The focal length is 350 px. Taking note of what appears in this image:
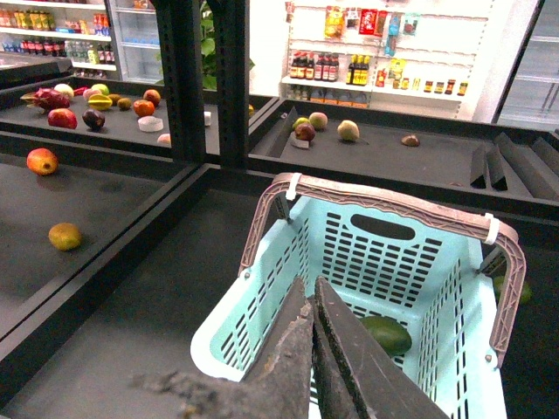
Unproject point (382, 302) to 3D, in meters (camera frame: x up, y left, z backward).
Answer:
(-0.159, -0.186, -0.627)

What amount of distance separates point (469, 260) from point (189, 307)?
457mm

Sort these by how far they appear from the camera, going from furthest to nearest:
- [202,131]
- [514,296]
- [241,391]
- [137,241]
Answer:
1. [202,131]
2. [137,241]
3. [514,296]
4. [241,391]

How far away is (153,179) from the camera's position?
1.031 m

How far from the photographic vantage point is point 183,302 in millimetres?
635

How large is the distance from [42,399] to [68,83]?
5.942 ft

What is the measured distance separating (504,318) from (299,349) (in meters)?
0.337

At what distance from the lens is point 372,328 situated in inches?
20.74

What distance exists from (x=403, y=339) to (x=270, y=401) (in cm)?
51.2

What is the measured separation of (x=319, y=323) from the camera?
3.36 inches

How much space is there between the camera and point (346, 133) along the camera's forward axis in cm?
142.2

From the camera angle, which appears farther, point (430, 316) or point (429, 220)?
point (430, 316)

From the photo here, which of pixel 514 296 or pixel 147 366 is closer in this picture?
pixel 514 296

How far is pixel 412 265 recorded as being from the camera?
0.578m

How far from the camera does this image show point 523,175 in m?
1.204

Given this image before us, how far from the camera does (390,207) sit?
36.3 cm

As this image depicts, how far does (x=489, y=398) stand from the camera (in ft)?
1.009

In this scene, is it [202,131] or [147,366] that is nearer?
[147,366]

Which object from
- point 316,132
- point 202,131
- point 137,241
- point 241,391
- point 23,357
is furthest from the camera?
point 316,132

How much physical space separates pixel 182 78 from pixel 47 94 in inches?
38.13

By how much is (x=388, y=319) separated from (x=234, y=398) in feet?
1.747

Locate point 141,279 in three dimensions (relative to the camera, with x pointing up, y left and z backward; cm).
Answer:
(-12.8, 26.8, -67.9)

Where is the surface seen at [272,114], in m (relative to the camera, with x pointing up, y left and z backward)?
(0.434, 0.031, -1.521)
